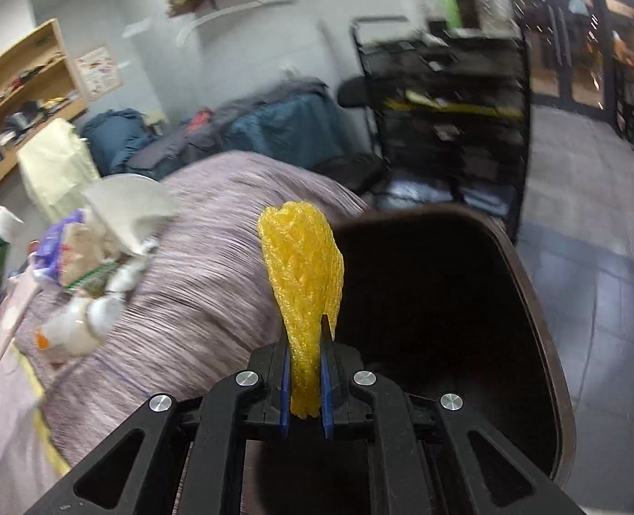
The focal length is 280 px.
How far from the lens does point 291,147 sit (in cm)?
94.5

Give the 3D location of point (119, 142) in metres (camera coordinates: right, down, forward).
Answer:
(-1.682, -0.990, 1.829)

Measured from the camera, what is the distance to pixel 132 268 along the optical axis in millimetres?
243

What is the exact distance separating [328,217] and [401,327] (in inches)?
7.39

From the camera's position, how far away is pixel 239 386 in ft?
0.243

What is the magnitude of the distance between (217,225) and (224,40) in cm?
167.5

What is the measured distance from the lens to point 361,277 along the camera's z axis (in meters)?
0.324

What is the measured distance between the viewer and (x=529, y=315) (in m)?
0.159

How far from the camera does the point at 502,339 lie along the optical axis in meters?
0.208

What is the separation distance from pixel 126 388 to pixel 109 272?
0.488ft

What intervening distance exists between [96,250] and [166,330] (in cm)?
16.3

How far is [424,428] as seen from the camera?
6.6 cm

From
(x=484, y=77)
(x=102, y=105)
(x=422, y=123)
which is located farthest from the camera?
(x=102, y=105)

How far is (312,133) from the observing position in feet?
3.271

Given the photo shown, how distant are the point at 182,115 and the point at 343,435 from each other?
9.352 feet

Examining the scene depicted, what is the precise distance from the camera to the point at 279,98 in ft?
2.948

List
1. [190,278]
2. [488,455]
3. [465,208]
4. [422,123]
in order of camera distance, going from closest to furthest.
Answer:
[488,455]
[190,278]
[465,208]
[422,123]

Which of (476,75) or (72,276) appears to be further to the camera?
(476,75)

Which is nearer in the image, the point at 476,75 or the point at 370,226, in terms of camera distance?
the point at 370,226

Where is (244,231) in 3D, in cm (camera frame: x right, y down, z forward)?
(-6.7, -2.4, 25.3)

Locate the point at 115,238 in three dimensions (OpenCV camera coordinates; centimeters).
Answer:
(-19.7, -1.8, 22.5)

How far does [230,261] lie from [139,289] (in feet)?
0.333

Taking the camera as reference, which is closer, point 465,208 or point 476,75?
point 465,208
